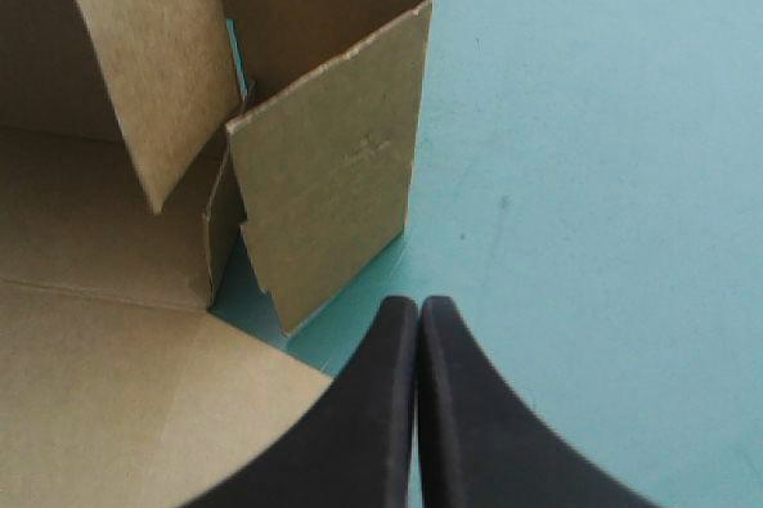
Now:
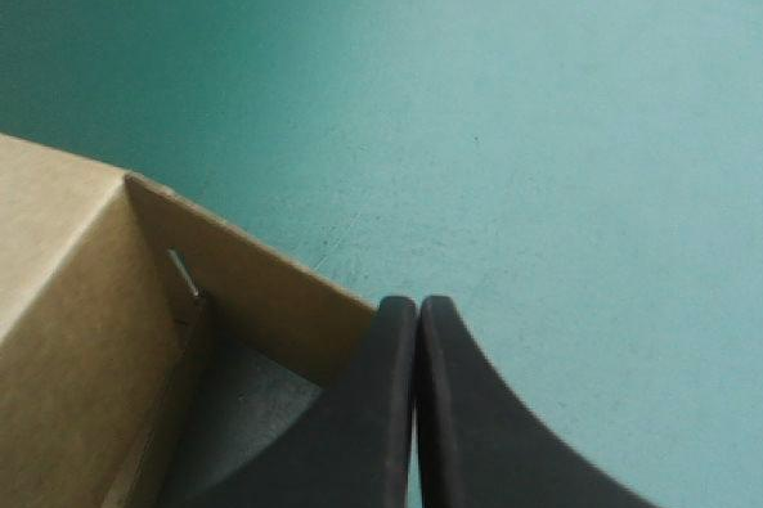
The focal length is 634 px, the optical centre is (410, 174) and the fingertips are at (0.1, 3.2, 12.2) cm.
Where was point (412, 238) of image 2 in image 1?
[429, 109]
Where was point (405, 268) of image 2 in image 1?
[425, 130]
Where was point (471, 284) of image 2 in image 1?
[480, 139]
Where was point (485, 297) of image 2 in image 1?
[493, 148]
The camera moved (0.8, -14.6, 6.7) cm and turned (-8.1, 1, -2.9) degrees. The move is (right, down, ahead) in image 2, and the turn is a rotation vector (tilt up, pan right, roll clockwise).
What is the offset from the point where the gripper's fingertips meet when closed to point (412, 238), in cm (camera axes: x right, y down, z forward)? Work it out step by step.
Same point in image 1: (429, 109)
Lens distortion: small
Without the rotation = (429, 109) rotated by (8.1, -1, 2.9) degrees = (424, 17)
Parallax in y = 17 - 238 = -221 px
Pixels from centre = 17 - 174 = -157 px
Depth = (focal length * move down - pixels from centre * move ahead) / parallax = (634 * (-14.6) - (-157) * 6.7) / (-221) = (-9256.4 - (-1051.9)) / (-221) = -8204.5 / (-221) = 37.1 cm
Right of the camera = (x - centre x) * depth / focal length = (412 - 410) * 37.1 / 634 = 0.1 cm
Down from the camera = (y - centre y) * depth / focal length = (238 - 174) * 37.1 / 634 = 3.7 cm
From the fingertips = (right, down, depth) - fingertips = (0.1, 3.7, 37.1) - (0.1, 3.2, 12.2) = (0.0, 0.5, 24.9) cm
Between the fingers? no
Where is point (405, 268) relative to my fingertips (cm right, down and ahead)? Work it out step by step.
Same point in image 1: (425, 130)
Lens distortion: small
Without the rotation = (425, 130) rotated by (8.1, -1, 2.9) degrees = (419, 39)
Parallax in y = 39 - 268 = -229 px
Pixels from centre = 39 - 174 = -135 px
Depth = (focal length * move down - pixels from centre * move ahead) / parallax = (634 * (-14.6) - (-135) * 6.7) / (-229) = (-9256.4 - (-904.5)) / (-229) = -8351.9 / (-229) = 36.5 cm
Right of the camera = (x - centre x) * depth / focal length = (405 - 410) * 36.5 / 634 = -0.3 cm
Down from the camera = (y - centre y) * depth / focal length = (268 - 174) * 36.5 / 634 = 5.4 cm
From the fingertips = (right, down, depth) - fingertips = (-0.3, 5.4, 36.5) - (0.1, 3.2, 12.2) = (-0.4, 2.2, 24.3) cm
Between the fingers? no
